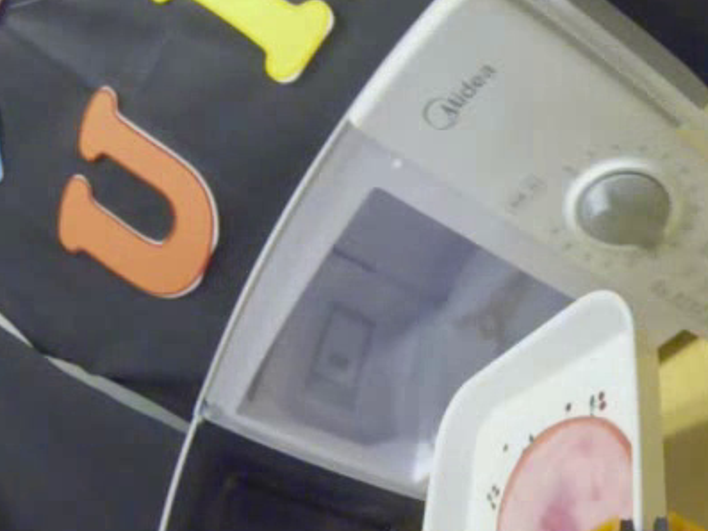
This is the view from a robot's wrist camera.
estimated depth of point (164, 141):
79 cm
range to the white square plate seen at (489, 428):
27 cm
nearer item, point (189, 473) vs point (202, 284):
point (189, 473)
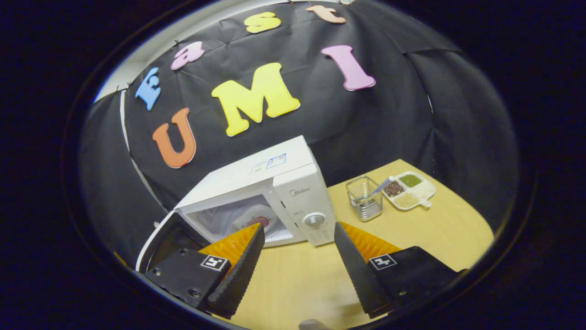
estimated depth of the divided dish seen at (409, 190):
36 cm
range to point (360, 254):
8 cm
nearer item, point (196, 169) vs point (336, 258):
point (336, 258)
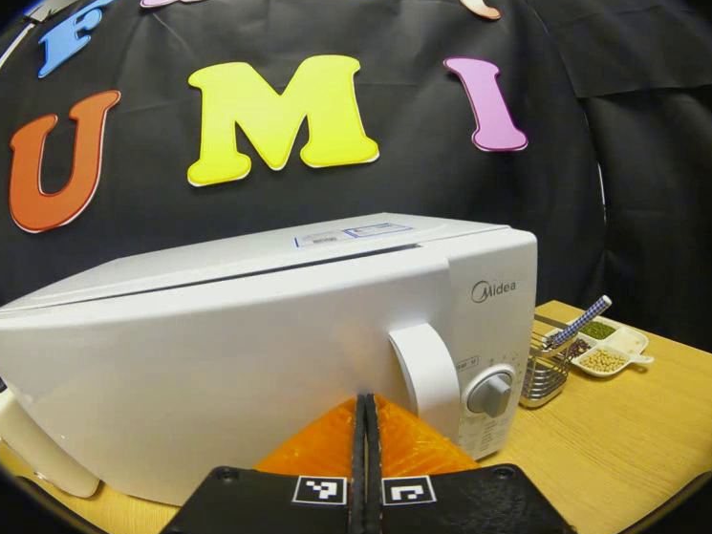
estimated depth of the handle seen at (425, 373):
12 cm
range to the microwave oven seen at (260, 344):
12 cm
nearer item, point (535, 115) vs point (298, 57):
point (298, 57)
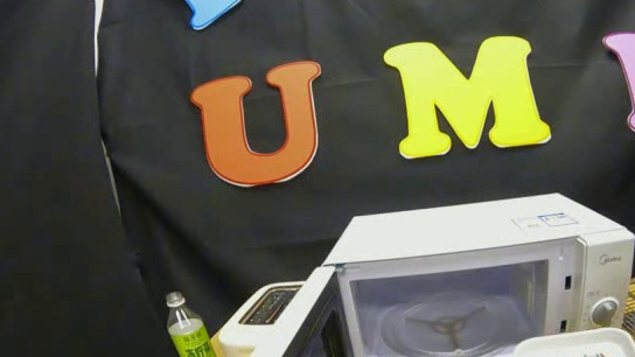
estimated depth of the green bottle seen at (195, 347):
49 cm
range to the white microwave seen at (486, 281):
56 cm
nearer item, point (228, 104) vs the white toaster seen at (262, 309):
the white toaster seen at (262, 309)
